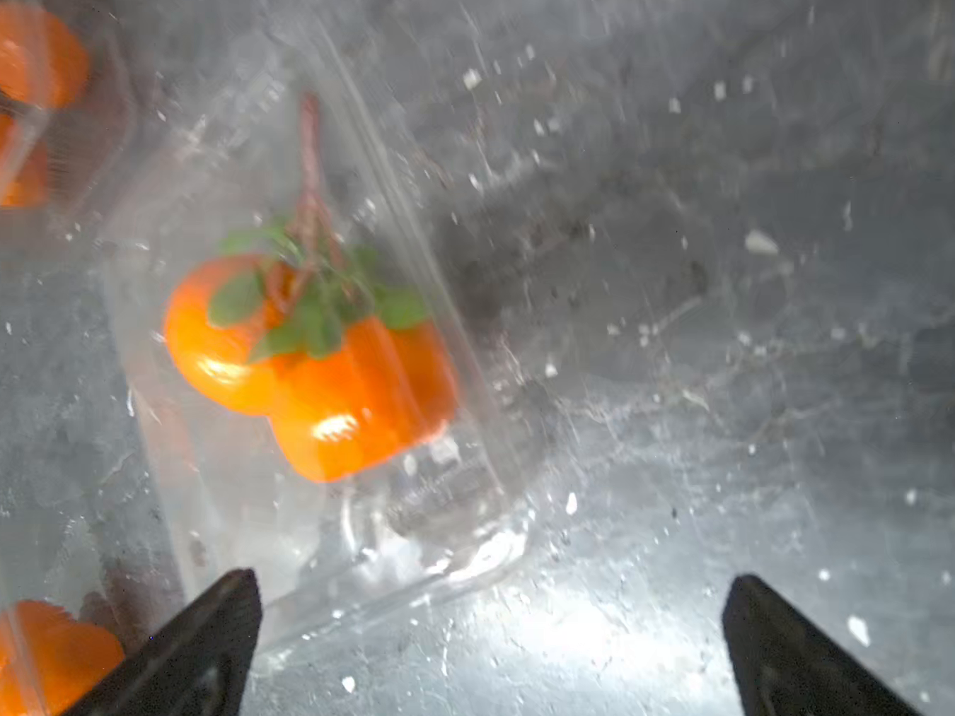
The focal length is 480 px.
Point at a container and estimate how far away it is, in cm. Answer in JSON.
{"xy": [392, 530], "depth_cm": 21.4}
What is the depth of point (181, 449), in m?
0.288
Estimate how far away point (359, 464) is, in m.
0.164
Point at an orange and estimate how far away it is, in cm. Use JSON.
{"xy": [10, 30], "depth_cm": 28.0}
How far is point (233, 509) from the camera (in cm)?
26.5
